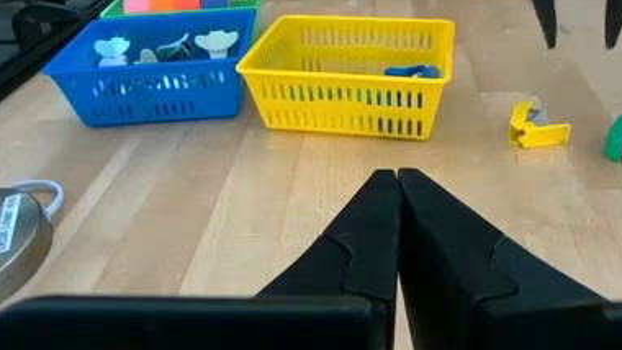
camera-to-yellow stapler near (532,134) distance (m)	0.36
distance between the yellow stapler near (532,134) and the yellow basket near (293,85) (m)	0.17
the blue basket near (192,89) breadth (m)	0.14
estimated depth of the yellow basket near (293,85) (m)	0.37
